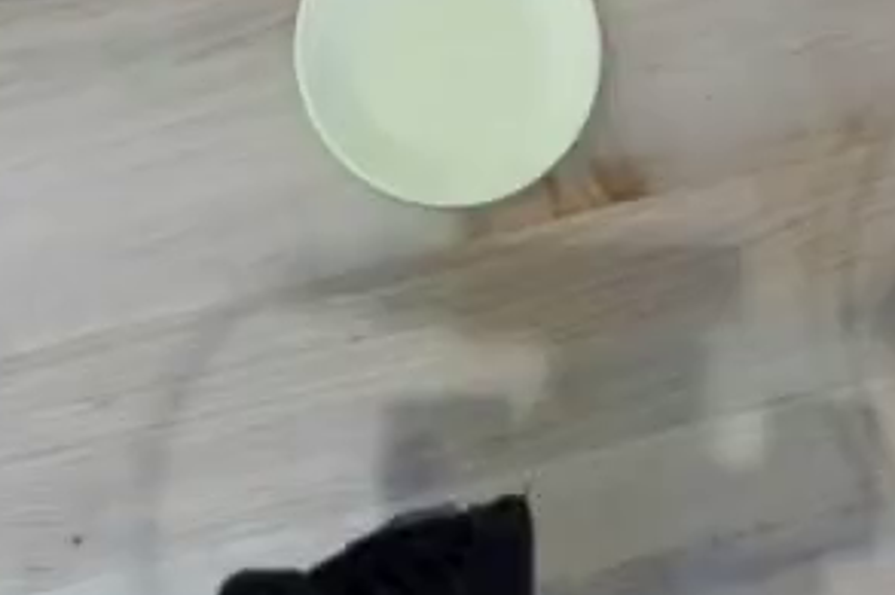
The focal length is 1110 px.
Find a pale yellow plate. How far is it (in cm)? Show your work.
Pixel: (453, 44)
Edge pixels: (294, 51), (603, 51)
Size in the image = 603 - 294 = 309 px
Physical size: about 11.7 cm
Distance = focal length * physical size / size in the image = 1110 * 11.7 / 309 = 42.0 cm
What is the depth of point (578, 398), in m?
0.44
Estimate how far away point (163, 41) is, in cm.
42.2
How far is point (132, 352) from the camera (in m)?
0.43
